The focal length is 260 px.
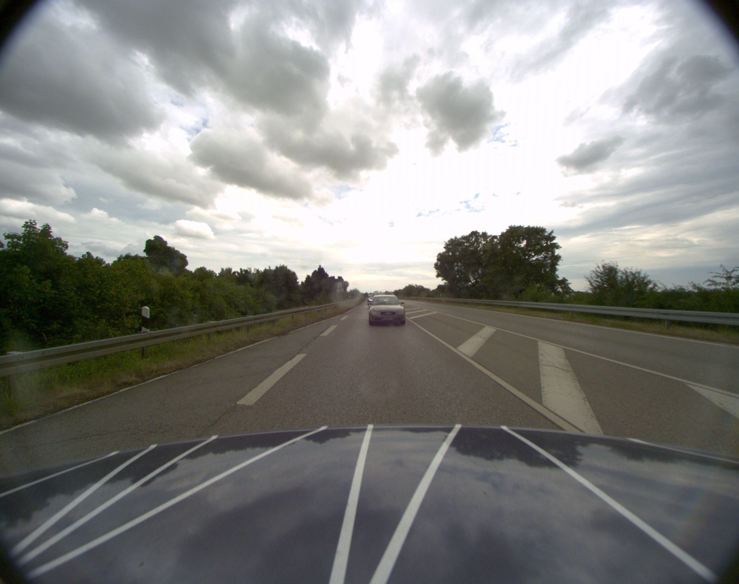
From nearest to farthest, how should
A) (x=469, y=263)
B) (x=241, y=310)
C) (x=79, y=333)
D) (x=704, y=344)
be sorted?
(x=704, y=344) < (x=79, y=333) < (x=241, y=310) < (x=469, y=263)

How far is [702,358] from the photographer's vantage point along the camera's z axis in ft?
19.2

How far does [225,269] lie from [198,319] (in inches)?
2232

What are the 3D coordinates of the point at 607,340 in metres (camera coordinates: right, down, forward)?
(7.20, 1.40, 7.91)

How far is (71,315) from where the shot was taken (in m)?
11.4

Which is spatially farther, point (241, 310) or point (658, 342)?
point (241, 310)

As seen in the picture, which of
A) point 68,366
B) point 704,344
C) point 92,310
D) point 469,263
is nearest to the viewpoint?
point 68,366

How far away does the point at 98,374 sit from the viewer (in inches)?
193

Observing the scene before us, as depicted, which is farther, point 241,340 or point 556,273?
point 556,273

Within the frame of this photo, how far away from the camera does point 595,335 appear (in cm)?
888

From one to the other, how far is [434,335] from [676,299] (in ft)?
31.4

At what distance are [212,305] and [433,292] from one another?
43248mm

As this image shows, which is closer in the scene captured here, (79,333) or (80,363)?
(80,363)

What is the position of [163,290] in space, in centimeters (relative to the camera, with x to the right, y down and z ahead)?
(-1309, -31, 1637)

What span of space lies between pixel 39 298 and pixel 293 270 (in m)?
45.4

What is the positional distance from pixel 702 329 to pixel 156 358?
17.1 meters

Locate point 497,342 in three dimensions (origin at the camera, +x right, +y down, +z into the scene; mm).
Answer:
(3967, 1479, 8133)

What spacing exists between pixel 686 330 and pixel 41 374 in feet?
57.5

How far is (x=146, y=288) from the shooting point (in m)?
16.2

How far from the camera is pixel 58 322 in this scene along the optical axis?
475 inches

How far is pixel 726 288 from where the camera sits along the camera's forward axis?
9480mm

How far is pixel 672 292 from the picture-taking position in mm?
10143

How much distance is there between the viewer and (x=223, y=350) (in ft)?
24.3
